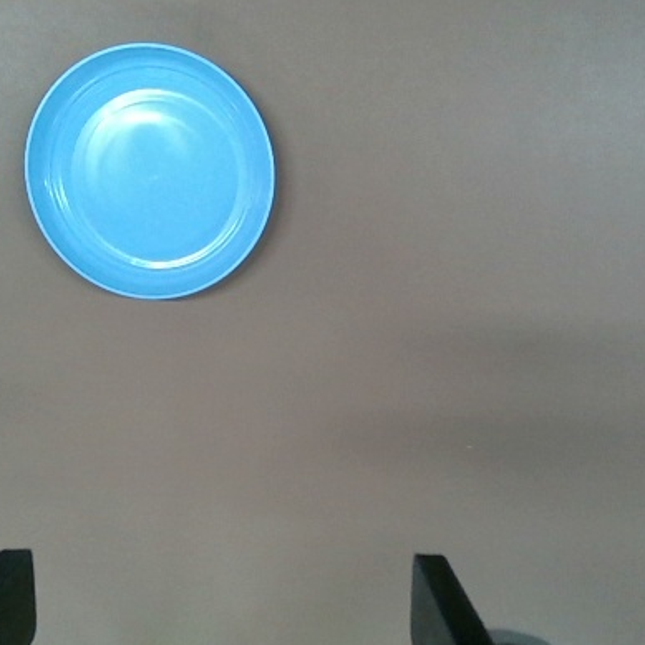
### Homework: in the wrist camera image, how far above or below the gripper axis is the light-blue plate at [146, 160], in inches? Return JSON. Positive means down.
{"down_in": -6.2}

### what's the side-to-side gap from the fingers to the light-blue plate
In inches, please. Return JSON. Positive means right.
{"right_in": -3.4}

### Give the along-axis distance from the fingertip plane to the light-blue plate. In inches, please. Return JSON.
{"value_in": 15.0}

